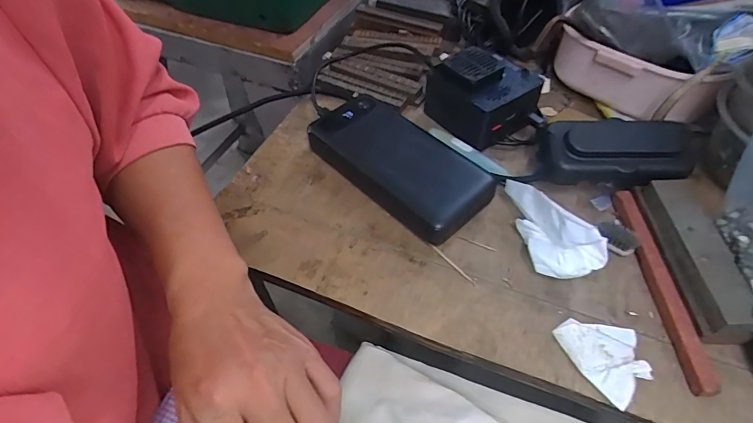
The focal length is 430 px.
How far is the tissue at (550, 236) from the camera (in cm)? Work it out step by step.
Opposite edges: (504, 189), (608, 257)
True size ≈ 8.7 cm
Size in the image = √((608 − 504)² + (257 − 189)²) = 124 px
Depth = focal length × true size / size in the image = 430 × 8.7 / 124 = 30.2 cm
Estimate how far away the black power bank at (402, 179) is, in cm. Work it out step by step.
Opposite edges: (329, 112), (472, 218)
True size ≈ 14.7 cm
Size in the image = √((472 − 329)² + (218 − 112)²) = 178 px
Depth = focal length × true size / size in the image = 430 × 14.7 / 178 = 35.5 cm
